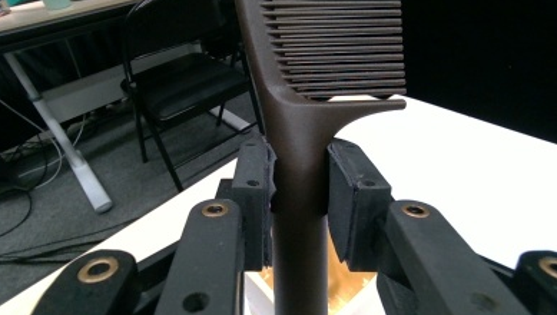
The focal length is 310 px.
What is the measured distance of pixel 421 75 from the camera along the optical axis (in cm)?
116.3

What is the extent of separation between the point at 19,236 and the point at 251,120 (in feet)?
3.71

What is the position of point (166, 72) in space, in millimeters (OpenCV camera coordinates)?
(-450, -343, 1254)

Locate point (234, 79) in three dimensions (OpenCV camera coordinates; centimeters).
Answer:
(-16.8, -29.4, 118.0)

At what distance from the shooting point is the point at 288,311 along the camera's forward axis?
10.8 centimetres

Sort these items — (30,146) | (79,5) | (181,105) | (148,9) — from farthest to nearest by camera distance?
(30,146) > (181,105) > (79,5) > (148,9)

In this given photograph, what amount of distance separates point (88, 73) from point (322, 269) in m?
1.89

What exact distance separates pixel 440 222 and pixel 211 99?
3.642ft

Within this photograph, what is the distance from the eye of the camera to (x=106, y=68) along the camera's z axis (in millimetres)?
1666

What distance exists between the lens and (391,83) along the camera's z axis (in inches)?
3.87

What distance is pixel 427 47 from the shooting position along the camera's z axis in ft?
3.62

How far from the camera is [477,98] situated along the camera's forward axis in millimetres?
1035

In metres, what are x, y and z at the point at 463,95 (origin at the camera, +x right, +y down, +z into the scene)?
(0.633, -0.213, 1.067)

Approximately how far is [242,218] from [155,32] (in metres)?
0.96

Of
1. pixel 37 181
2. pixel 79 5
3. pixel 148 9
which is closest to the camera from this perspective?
pixel 148 9

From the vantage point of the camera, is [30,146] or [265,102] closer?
[265,102]

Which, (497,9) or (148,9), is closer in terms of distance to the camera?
(148,9)

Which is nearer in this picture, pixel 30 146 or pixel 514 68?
pixel 514 68

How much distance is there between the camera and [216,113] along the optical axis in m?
1.74

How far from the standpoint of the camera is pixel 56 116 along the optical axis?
4.430 ft

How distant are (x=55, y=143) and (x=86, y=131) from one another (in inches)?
9.68

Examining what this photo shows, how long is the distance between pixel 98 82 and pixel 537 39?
1.63 metres

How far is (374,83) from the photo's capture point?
98mm
